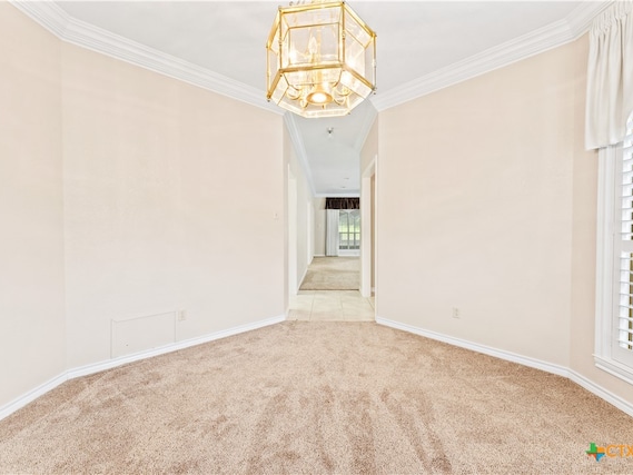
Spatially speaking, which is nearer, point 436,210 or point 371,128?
point 436,210

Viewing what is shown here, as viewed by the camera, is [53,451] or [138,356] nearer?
[53,451]

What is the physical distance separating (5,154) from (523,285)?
3.82m

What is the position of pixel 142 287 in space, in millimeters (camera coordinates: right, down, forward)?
(-1537, 445, 2570)

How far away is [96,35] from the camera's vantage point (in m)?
2.26

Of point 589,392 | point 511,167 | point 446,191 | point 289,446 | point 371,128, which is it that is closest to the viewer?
point 289,446

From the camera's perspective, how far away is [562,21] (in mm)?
2033

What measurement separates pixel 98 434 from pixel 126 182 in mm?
1825

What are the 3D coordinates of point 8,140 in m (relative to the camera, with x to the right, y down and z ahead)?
(-1.92, -0.60, 1.83)

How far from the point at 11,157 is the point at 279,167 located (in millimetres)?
2271

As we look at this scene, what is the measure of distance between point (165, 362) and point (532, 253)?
3237mm

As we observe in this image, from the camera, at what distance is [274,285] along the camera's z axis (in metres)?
3.54

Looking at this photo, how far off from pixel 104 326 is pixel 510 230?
11.5 ft

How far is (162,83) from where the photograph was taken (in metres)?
2.66

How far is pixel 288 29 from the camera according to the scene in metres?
1.24

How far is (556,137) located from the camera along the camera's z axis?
84.3 inches

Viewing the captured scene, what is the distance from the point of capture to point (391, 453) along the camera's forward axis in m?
1.42

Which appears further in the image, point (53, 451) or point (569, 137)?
point (569, 137)

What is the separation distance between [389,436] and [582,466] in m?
0.90

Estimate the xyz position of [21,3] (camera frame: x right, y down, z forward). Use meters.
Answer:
(-1.89, -1.50, 1.88)

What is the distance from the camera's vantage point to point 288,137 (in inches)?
162

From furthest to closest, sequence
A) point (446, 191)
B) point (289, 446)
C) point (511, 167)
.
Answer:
point (446, 191) > point (511, 167) > point (289, 446)

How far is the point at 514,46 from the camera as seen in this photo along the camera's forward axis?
230 cm
